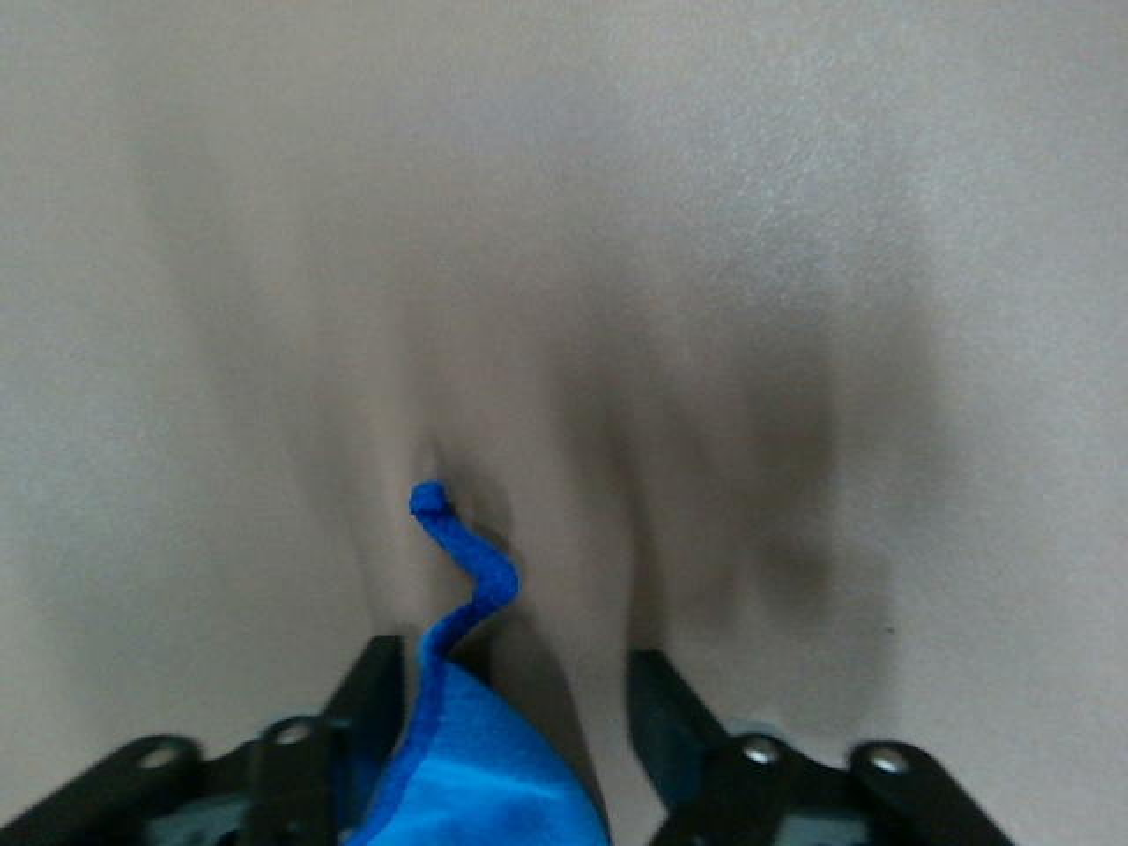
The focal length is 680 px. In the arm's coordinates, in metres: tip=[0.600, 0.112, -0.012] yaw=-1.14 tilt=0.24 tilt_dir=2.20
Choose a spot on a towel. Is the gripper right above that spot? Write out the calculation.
Towel: pixel (476, 760)
Going straight down, the gripper lands at: (523, 674)
Offset right in the picture ≈ 0.000 m
Offset up in the picture ≈ -0.001 m
Picture right, in the arm's axes = (cos(yaw), sin(yaw)) = (cos(-1.14), sin(-1.14)) = (0.418, -0.909)
Picture up, in the arm's axes = (-sin(yaw), cos(yaw)) = (0.909, 0.418)
Move = offset right × picture right + offset up × picture up = 0.000 × (0.418, -0.909) + (-0.001) × (0.909, 0.418) = (-0.001, 0.000) m
New position = tip + move = (0.600, 0.112) + (-0.001, 0.000) = (0.599, 0.112) m
Distance to move = √((-0.001)² + 0.000²) = 0.001 m
Lined up (within 0.02 m)? 0.001 < 0.02, so yes
